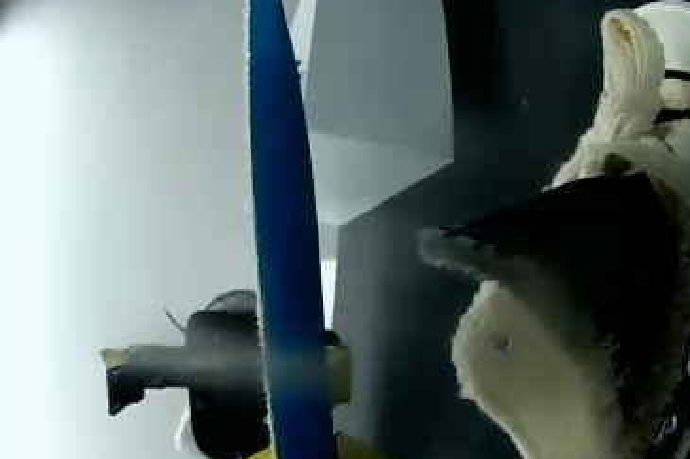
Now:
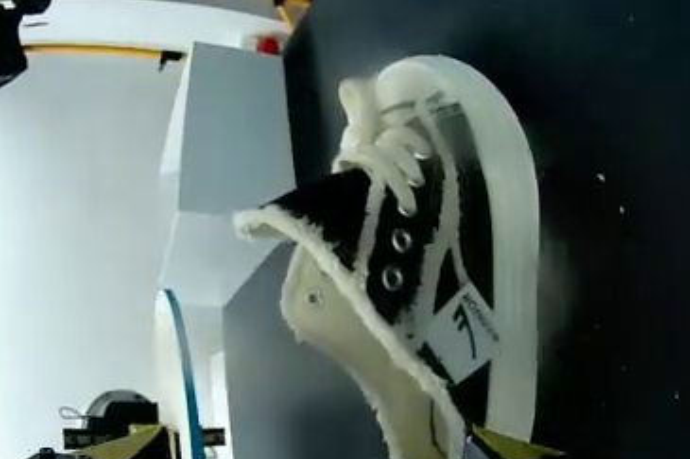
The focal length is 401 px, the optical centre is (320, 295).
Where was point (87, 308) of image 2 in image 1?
[190, 201]
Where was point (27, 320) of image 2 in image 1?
[124, 210]
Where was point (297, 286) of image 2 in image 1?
[483, 321]
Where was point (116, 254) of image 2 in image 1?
[226, 147]
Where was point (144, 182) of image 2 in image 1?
hidden
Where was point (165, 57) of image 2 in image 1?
out of view
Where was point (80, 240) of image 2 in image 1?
[187, 131]
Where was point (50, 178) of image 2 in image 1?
[157, 68]
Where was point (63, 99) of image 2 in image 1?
out of view
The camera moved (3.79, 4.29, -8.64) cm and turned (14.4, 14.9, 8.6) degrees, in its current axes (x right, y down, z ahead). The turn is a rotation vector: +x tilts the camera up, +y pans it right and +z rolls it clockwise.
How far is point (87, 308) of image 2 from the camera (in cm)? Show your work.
Match in image 1: (190, 201)
Lens distortion: too large to triangulate
Depth ≈ 139.1 cm
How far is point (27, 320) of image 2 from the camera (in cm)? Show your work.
Match in image 1: (124, 210)
Lens distortion: too large to triangulate
Depth ≈ 127.1 cm
